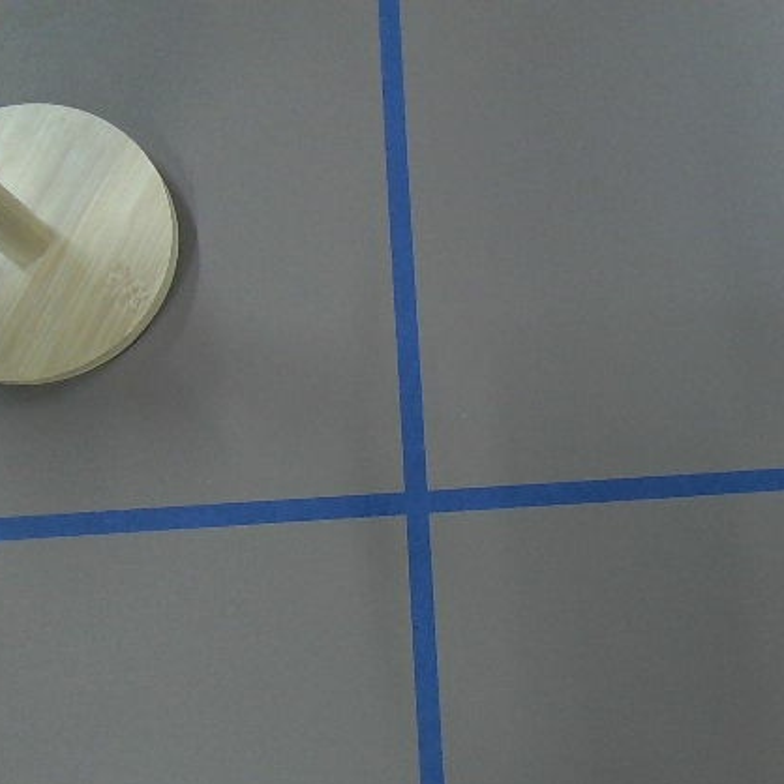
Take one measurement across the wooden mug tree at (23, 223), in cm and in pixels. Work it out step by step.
Real size ~ 12.6 cm
Edge pixels: (5, 380), (38, 103)
Size in the image = sqrt((38 - 5)**2 + (380 - 103)**2) = 279 px
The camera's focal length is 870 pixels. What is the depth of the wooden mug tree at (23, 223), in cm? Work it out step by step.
Distance from the camera = focal length * real size / size in the image = 870 * 12.6 / 279 = 39.3 cm
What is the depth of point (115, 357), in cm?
39.0
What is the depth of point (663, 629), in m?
0.382
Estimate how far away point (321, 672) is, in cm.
37.5
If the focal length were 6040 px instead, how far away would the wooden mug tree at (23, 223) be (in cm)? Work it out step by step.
Distance from the camera = focal length * real size / size in the image = 6040 * 12.6 / 279 = 272.8 cm
